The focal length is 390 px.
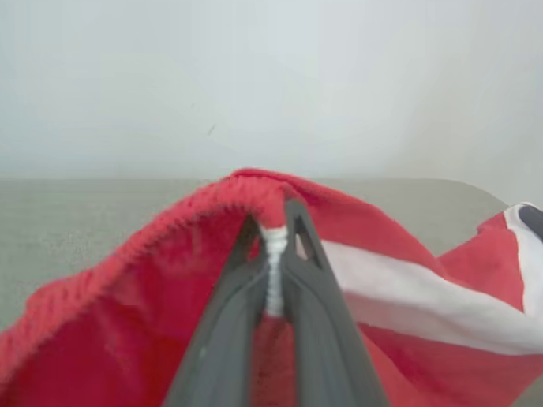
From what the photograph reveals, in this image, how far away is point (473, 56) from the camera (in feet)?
2.315

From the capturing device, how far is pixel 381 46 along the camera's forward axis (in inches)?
24.02

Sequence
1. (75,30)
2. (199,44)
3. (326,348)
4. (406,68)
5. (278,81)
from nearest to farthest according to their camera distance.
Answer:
(326,348) → (75,30) → (199,44) → (278,81) → (406,68)

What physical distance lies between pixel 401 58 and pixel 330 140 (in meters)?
0.180

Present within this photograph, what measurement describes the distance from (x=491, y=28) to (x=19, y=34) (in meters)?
0.747

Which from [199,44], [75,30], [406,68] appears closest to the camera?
[75,30]

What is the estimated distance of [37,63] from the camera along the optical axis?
0.420m

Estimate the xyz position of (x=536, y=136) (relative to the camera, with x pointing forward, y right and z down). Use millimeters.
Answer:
(930, 658, -168)

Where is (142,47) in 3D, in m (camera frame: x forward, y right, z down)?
(0.461, -0.157, -0.191)

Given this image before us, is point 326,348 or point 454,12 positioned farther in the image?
point 454,12

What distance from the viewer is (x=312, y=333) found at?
0.069m

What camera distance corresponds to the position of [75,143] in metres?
0.483

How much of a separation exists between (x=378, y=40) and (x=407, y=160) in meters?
0.269

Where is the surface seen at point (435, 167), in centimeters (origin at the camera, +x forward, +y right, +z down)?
(82.7, 35.8, -7.8)

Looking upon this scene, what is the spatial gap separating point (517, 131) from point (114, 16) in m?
0.889

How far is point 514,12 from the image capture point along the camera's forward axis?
2.256 ft

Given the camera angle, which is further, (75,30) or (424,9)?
(424,9)

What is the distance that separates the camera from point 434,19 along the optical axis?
62.5 centimetres

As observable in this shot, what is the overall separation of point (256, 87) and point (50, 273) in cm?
38.2

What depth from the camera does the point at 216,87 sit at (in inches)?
20.80

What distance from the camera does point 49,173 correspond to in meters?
0.486

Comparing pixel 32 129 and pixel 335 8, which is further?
pixel 335 8

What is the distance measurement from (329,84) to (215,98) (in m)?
0.189
